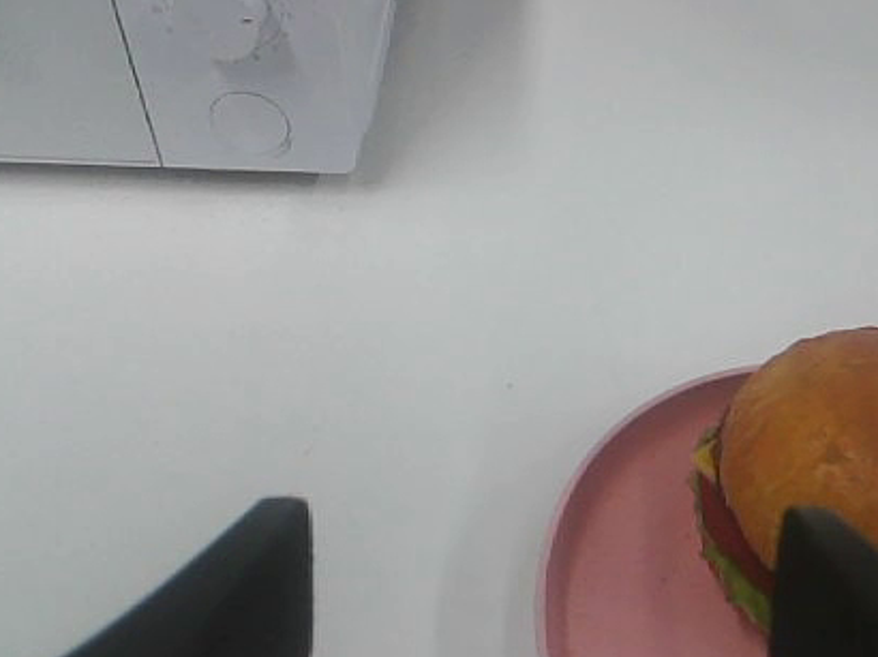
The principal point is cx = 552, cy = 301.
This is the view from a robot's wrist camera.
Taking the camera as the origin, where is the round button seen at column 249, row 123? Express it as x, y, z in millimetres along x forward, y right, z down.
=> 488, -138, -81
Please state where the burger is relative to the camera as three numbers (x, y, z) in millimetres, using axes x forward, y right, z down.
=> 296, 88, 34
